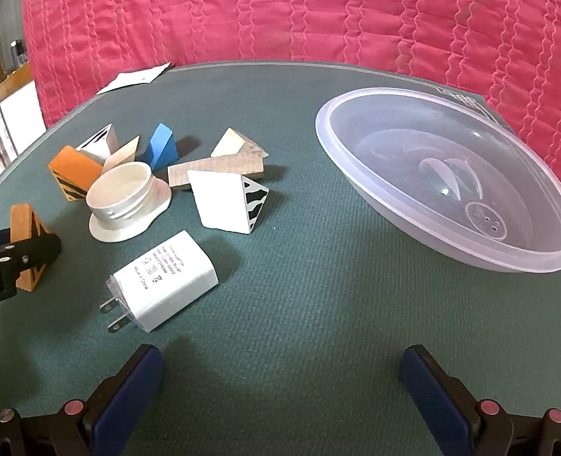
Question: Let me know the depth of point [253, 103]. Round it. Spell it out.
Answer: thirty-one centimetres

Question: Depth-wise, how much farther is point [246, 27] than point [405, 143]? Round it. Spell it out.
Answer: twenty-one centimetres

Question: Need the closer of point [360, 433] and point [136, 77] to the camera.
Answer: point [360, 433]

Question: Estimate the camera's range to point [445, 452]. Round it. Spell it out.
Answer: five centimetres

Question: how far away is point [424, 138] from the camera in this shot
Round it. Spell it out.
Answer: twenty-four centimetres

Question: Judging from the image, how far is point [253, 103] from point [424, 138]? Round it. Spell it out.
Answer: nineteen centimetres

